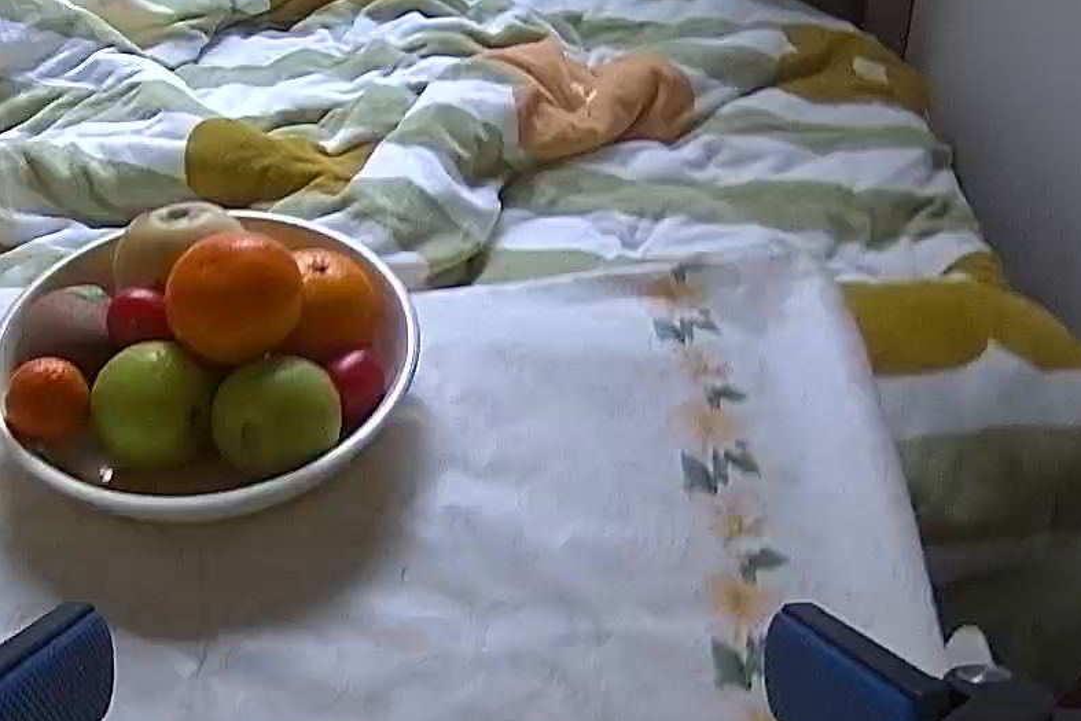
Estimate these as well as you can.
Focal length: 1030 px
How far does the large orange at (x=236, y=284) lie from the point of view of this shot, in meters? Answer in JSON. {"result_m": 0.409}
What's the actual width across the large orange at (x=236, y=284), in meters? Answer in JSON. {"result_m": 0.057}
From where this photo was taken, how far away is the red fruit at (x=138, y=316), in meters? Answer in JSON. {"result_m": 0.430}
